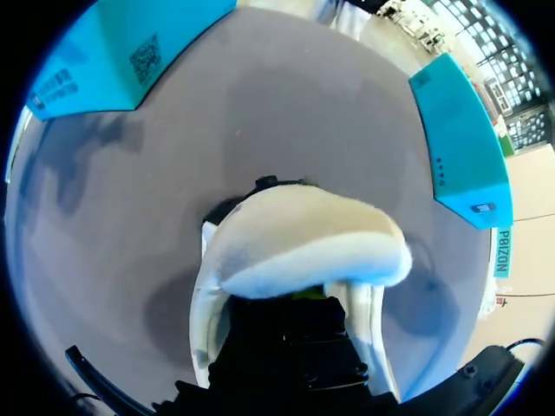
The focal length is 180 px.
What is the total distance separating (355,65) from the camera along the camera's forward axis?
0.700 ft

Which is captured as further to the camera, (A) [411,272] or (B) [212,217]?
(A) [411,272]

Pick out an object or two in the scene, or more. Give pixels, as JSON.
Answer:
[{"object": "padded cream tongue", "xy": [309, 243]}]

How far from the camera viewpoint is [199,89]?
13.7cm

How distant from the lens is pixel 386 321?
17.1 centimetres

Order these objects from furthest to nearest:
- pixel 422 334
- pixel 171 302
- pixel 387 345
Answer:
pixel 422 334 > pixel 387 345 > pixel 171 302

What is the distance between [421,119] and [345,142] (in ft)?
0.77

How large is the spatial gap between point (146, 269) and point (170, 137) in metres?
0.11

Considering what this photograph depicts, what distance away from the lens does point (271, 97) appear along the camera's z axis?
0.520 feet

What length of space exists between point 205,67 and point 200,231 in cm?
18.2

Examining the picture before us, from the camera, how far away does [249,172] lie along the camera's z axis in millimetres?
144

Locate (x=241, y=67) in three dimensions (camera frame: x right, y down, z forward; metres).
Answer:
(-0.054, -0.166, 0.153)

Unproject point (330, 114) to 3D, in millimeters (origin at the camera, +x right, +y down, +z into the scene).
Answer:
(46, -108, 177)

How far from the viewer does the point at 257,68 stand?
6.25 inches

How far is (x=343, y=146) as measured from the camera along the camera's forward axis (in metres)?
0.17

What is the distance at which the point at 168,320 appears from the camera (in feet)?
0.36

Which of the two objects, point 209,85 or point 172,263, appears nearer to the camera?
point 172,263

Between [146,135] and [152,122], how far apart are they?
0.01 meters
